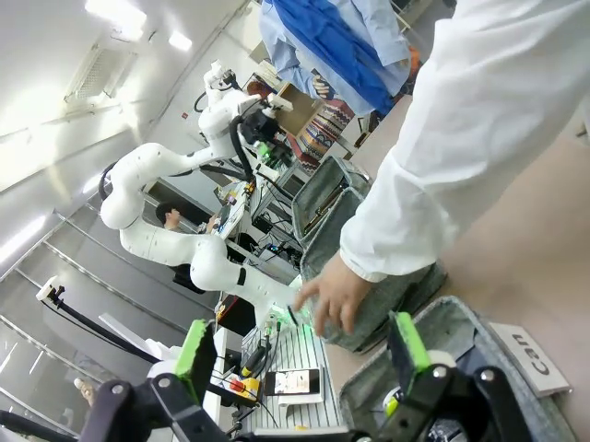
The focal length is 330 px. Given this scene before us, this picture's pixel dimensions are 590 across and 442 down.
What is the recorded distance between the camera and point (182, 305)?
14.561 ft

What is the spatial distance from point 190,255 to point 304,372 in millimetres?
502

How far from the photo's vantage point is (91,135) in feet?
10.046

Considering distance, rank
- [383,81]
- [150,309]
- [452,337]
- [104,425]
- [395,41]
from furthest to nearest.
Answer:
[150,309]
[383,81]
[395,41]
[452,337]
[104,425]

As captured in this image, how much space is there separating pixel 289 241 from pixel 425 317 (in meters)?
2.275

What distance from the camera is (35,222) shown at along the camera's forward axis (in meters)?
3.019

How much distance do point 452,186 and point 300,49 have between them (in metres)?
1.079

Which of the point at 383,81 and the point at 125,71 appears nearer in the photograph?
the point at 383,81

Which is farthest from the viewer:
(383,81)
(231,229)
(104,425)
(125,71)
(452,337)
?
(125,71)

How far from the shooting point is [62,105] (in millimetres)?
2075

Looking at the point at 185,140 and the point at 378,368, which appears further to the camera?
the point at 185,140

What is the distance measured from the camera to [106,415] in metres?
0.077

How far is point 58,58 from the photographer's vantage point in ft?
5.399

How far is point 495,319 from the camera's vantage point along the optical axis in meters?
0.377

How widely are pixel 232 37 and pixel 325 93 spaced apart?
190.03 inches

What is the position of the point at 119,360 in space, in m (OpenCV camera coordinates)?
(-1.986, 1.499, 3.204)

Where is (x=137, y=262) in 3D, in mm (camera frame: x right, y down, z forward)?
(-2159, 482, 4220)

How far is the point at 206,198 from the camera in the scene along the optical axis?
530.3 cm

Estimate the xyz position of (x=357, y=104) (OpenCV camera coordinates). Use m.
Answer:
(0.232, -0.463, 1.184)

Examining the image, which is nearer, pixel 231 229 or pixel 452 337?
pixel 452 337

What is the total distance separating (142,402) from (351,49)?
119.6 cm

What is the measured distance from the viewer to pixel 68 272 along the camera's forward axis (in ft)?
10.566

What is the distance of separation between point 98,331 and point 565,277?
86.3cm
